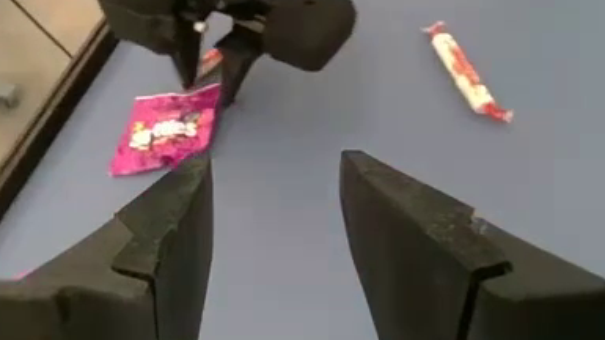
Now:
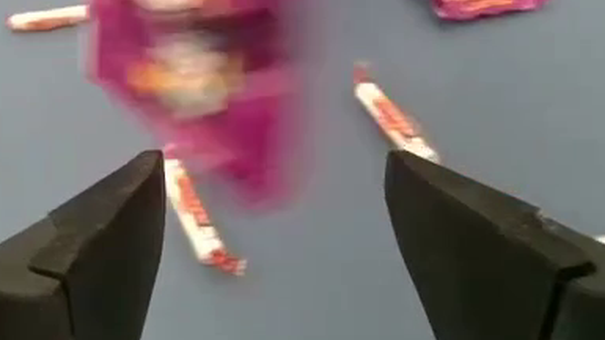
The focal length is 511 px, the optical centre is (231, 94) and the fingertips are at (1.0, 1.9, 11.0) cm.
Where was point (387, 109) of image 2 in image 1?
out of view
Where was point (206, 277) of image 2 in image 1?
[480, 125]
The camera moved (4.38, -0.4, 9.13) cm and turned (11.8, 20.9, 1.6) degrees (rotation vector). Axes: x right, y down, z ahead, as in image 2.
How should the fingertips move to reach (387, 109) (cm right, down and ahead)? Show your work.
Same point in image 1: out of view, so can't triangulate
Depth by eye ≈ 28.4 cm
Right of the camera = (x - centre x) · depth / focal length = (387 - 231) · 28.4 / 511 = 8.7 cm
Down from the camera = (y - centre y) · depth / focal length = (109 - 94) · 28.4 / 511 = 0.8 cm
From the fingertips = (right, down, depth) - fingertips = (8.7, 0.8, 28.4) - (1.0, 1.9, 11.0) = (7.7, -1.1, 17.4) cm
Is that point where the fingertips would close? no
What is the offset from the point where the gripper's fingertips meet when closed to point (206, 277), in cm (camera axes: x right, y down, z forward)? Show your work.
Same point in image 1: (480, 125)
Lens distortion: small
With the camera's turn undone = (480, 125) rotated by (-11.8, -20.9, -1.6) degrees = (282, 222)
Disparity in x = 282 - 206 = 76 px
Pixels from centre = 282 - 231 = 51 px
Depth = (focal length · move right - pixels from centre · move ahead) / disparity = (511 · 4.38 - 51 · 9.13) / 76 = (2238.18 - 465.63) / 76 = 1772.55 / 76 = 23.3 cm
Right of the camera = (x - centre x) · depth / focal length = (206 - 231) · 23.3 / 511 = -1.1 cm
Down from the camera = (y - centre y) · depth / focal length = (277 - 94) · 23.3 / 511 = 8.3 cm
From the fingertips = (right, down, depth) - fingertips = (-1.1, 8.3, 23.3) - (1.0, 1.9, 11.0) = (-2.1, 6.4, 12.3) cm
Is that point where the fingertips would close? no
